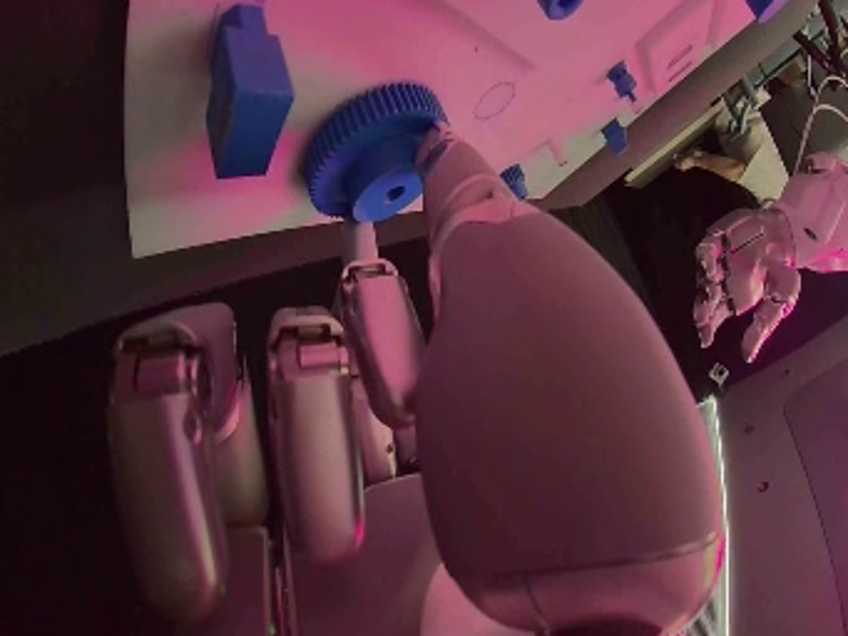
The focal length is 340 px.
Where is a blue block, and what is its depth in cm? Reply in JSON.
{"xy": [249, 90], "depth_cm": 5.4}
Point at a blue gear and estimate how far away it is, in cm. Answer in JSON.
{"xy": [376, 155], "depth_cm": 11.7}
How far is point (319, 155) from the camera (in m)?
0.113
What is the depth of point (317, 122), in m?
0.110
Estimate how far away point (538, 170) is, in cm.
29.8
